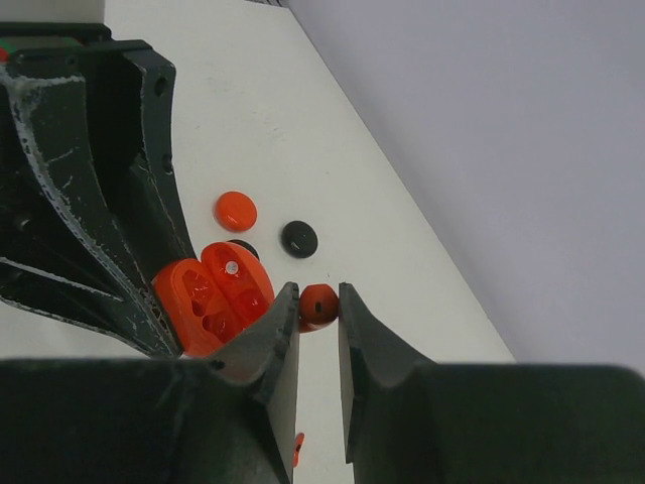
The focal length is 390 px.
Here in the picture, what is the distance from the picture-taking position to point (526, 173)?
60.2cm

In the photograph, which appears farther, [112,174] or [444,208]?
[444,208]

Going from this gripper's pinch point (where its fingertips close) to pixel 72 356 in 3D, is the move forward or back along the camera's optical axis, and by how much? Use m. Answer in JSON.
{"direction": "forward", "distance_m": 0.155}

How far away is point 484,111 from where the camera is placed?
2.010 feet

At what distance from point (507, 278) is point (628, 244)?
0.18 m

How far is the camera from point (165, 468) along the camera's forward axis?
0.03 meters

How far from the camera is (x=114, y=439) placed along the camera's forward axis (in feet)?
0.10

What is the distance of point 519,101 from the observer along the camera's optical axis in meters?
0.58

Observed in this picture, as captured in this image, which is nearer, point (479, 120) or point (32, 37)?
point (32, 37)

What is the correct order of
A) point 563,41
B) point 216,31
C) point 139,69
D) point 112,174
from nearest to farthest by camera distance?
point 139,69, point 112,174, point 563,41, point 216,31

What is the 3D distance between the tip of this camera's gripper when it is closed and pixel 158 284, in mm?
69

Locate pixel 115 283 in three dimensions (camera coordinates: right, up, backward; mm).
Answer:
(-83, -16, -156)

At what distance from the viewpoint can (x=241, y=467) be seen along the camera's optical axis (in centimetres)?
5.3

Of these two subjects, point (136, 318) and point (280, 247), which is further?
point (280, 247)

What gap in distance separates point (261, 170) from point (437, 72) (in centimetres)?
34.8

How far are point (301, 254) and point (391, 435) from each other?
1.412 feet

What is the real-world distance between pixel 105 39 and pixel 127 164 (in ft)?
0.16

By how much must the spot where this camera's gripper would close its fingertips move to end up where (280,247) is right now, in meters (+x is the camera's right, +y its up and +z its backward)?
(-0.051, 0.014, -0.330)

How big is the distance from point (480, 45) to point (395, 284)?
38.3 cm

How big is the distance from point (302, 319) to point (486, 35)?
0.60 meters

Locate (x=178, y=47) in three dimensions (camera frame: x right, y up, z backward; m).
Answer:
(-0.196, 0.266, -0.525)

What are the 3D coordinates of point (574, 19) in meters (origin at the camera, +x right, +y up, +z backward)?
(0.330, 0.296, -0.510)

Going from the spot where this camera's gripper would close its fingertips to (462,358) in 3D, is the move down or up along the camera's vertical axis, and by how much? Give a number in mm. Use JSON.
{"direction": "down", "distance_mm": 157}

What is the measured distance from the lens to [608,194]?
0.55 m

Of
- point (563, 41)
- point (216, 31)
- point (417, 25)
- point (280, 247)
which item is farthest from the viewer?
point (417, 25)

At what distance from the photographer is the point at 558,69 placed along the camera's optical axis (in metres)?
0.54

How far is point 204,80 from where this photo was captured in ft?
1.73
